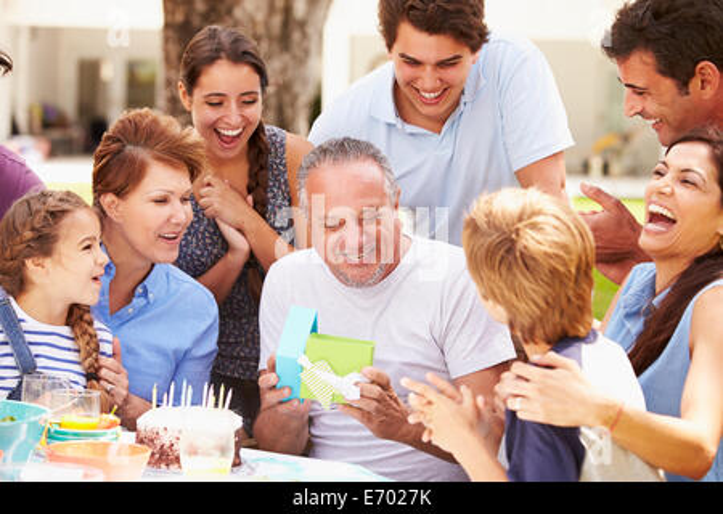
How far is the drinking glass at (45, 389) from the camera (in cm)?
249.9
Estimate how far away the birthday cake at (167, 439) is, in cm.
234.4
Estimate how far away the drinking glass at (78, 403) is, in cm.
244.9
